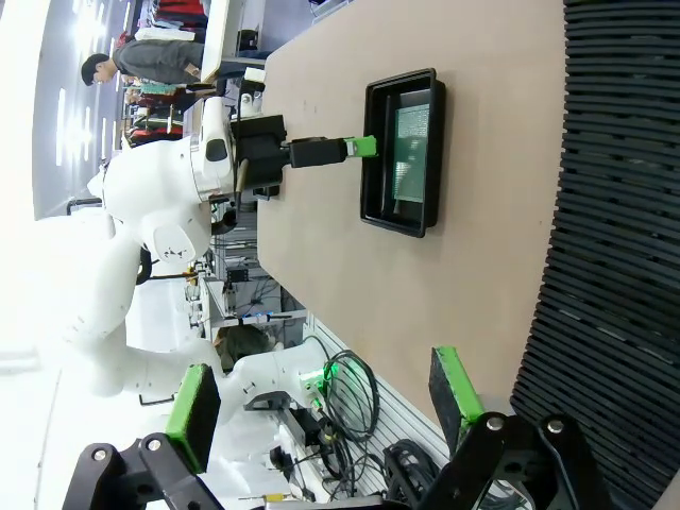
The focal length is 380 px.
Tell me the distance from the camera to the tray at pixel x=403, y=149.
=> 48 centimeters
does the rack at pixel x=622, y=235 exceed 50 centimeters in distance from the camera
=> no
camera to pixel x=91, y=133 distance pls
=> 547 centimeters
